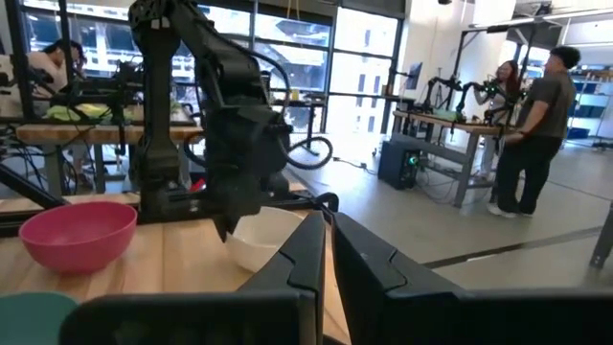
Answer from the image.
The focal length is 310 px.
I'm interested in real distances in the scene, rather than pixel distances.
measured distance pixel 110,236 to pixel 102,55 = 4.410 m
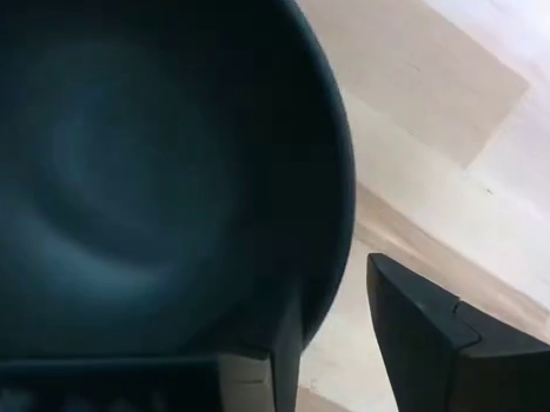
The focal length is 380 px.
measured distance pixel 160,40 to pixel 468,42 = 0.121 m
